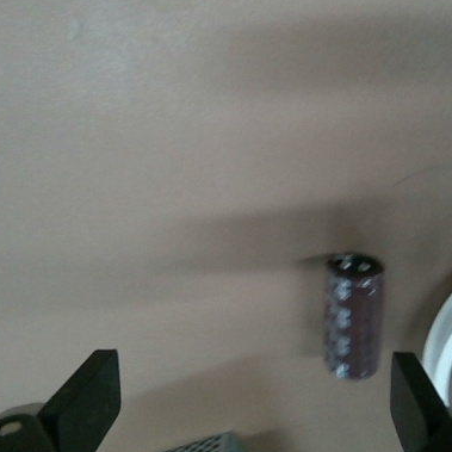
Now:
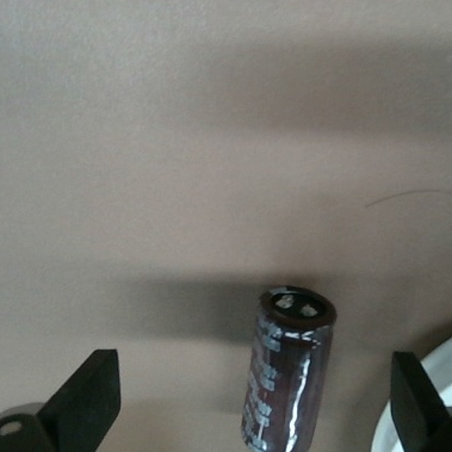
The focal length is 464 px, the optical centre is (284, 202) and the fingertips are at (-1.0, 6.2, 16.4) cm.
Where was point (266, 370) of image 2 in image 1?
[340, 313]
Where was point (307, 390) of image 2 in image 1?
[371, 324]
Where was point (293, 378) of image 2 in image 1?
[361, 317]
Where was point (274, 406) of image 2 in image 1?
[350, 338]
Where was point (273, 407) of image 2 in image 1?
[349, 339]
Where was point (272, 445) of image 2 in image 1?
[351, 366]
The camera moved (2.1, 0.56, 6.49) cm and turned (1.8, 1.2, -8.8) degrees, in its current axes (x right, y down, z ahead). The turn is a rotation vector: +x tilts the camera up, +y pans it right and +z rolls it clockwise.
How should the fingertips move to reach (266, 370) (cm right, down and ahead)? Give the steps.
Match in image 1: (340, 313)
Lens distortion: small
Without the rotation = (340, 313) rotated by (-1.8, -1.2, 8.8) degrees = (312, 335)
Disparity in x = 312 - 266 = 46 px
Pixels from centre = 312 - 284 = 28 px
Depth = (focal length * move right - pixels from centre * move ahead) / disparity = (464 * 2.1 - 28 * 6.49) / 46 = (974.4 - 181.72) / 46 = 792.68 / 46 = 17.2 cm
Right of the camera = (x - centre x) * depth / focal length = (266 - 284) * 17.2 / 464 = -0.7 cm
Down from the camera = (y - centre y) * depth / focal length = (370 - 202) * 17.2 / 464 = 6.2 cm
Offset = (right, down, depth) - fingertips = (-0.7, 6.2, 17.2) - (-1.0, 6.2, 16.4) = (0.3, 0.0, 0.8) cm
Is that point where the fingertips would close? maybe
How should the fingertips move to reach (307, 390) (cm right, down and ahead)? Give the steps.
Match in image 1: (371, 324)
Lens distortion: small
Without the rotation = (371, 324) rotated by (-1.8, -1.2, 8.8) degrees = (341, 350)
Disparity in y = 350 - 390 = -40 px
Pixels from centre = 350 - 202 = 148 px
Depth = (focal length * move down - pixels from centre * move ahead) / disparity = (464 * 0.56 - 148 * 6.49) / (-40) = (259.84 - 960.52) / (-40) = -700.68 / (-40) = 17.5 cm
Right of the camera = (x - centre x) * depth / focal length = (307 - 284) * 17.5 / 464 = 0.9 cm
Down from the camera = (y - centre y) * depth / focal length = (390 - 202) * 17.5 / 464 = 7.1 cm
Offset = (right, down, depth) - fingertips = (0.9, 7.1, 17.5) - (-1.0, 6.2, 16.4) = (1.9, 0.9, 1.1) cm
Is that point where the fingertips would close? maybe
